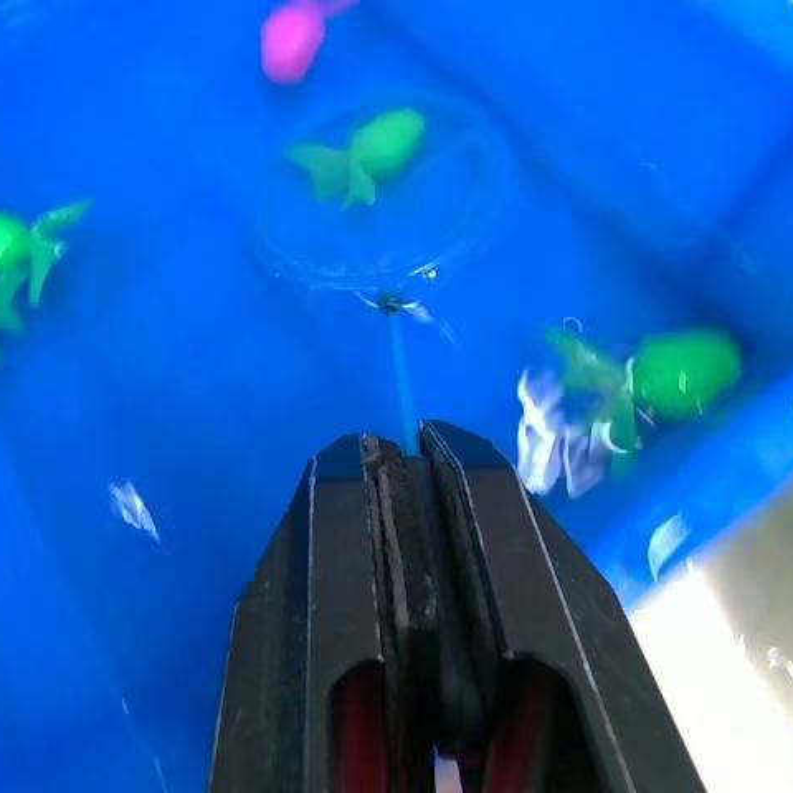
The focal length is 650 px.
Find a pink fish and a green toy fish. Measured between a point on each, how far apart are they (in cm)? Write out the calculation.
Pink fish: pixel (291, 32), depth ≈ 19.6 cm
Green toy fish: pixel (384, 144), depth ≈ 18.2 cm
Difference in the image plane ≈ 4.9 cm
Depth difference = 19.6 - 18.2 = 1.4 cm
Straight-line distance = √(difference in the image plane² + depth difference²) = √(4.9² + 1.4²) = 5.1 cm
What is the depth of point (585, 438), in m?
0.152
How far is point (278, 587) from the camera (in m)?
0.063
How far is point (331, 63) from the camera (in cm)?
20.2
